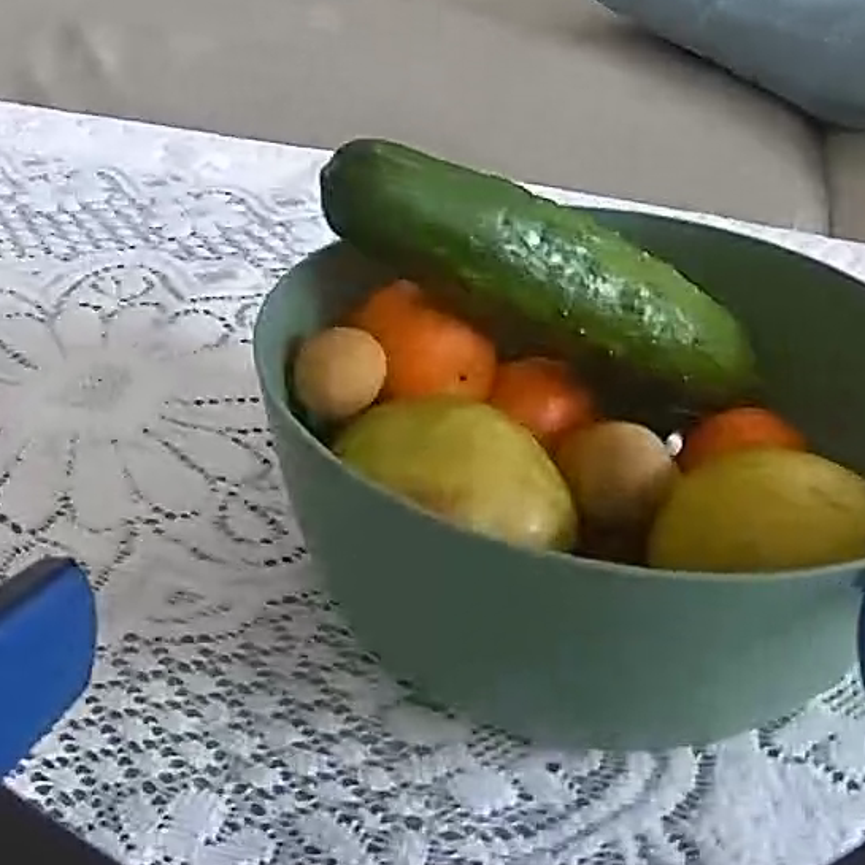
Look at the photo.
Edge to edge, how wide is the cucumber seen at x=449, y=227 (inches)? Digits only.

1.4

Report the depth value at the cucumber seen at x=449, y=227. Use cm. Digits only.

31.8

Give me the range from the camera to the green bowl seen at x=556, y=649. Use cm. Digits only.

24.3

